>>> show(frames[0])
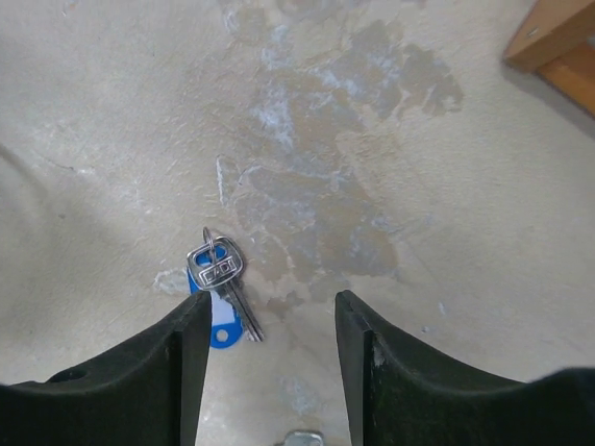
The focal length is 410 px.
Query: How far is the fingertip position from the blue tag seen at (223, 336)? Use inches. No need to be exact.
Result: 2
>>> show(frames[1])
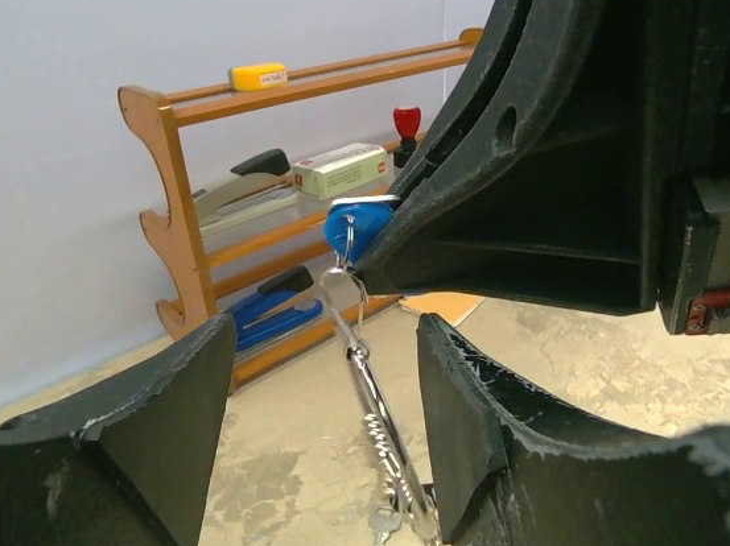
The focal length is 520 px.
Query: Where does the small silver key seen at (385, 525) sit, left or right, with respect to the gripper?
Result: right
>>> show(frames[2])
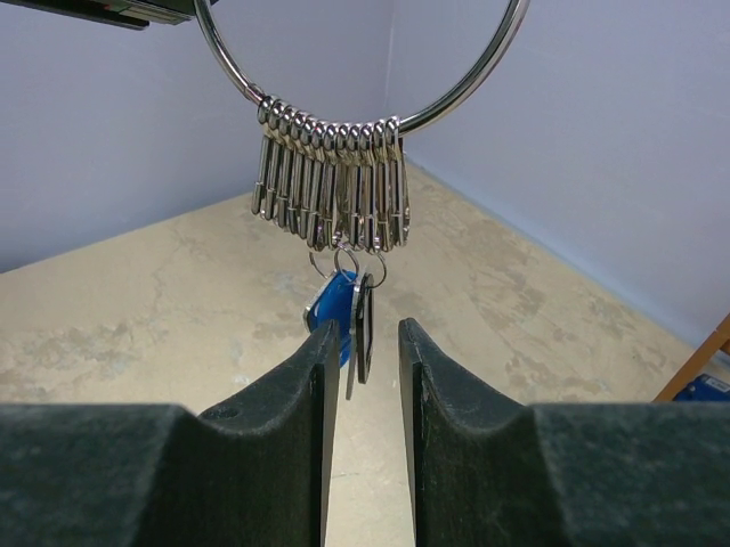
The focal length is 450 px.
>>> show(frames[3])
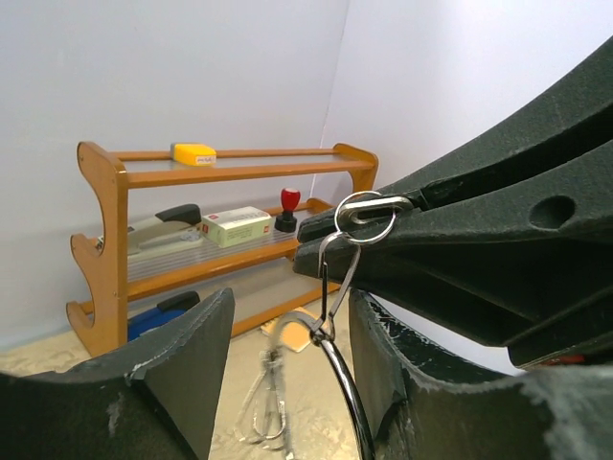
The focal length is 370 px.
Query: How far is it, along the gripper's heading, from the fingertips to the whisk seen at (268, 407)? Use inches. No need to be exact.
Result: 3
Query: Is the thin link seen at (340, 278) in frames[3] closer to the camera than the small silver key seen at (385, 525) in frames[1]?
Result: Yes.
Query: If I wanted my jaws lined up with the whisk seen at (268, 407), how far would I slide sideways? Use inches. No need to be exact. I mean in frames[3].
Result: 2 to the left
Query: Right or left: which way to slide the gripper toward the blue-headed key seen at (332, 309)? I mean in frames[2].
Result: left
